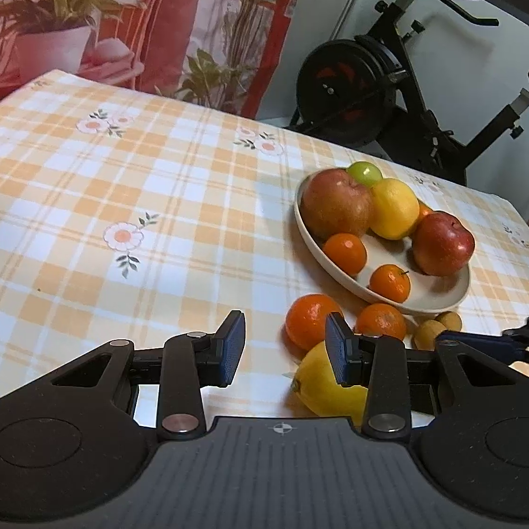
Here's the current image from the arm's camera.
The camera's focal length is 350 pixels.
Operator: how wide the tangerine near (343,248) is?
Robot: 0.035 m
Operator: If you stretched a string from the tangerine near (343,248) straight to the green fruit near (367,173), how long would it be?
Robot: 0.122 m
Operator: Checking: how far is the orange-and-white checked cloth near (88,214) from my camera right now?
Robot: 0.251 m
